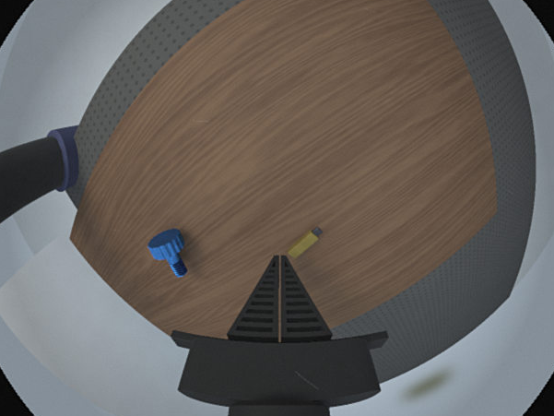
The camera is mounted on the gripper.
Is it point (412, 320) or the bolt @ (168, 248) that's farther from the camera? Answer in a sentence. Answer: Given point (412, 320) and the bolt @ (168, 248), the farther one from the lens is point (412, 320).
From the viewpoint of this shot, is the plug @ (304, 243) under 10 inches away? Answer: yes
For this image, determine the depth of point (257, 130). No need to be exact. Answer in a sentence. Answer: From where the picture was taken, point (257, 130) is about 6 inches away.
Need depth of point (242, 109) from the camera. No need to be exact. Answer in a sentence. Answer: The camera's distance to point (242, 109) comes out to 6 inches.
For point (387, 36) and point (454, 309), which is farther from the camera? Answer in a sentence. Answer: Between point (387, 36) and point (454, 309), the more distant from the lens is point (454, 309).
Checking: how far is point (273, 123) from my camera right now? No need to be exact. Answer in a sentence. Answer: The depth of point (273, 123) is 6 inches.
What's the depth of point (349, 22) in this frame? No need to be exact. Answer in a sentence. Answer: The distance from the camera to point (349, 22) is 4 inches.
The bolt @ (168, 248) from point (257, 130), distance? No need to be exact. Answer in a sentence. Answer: The segment joining the bolt @ (168, 248) and point (257, 130) has a length of 5 inches.
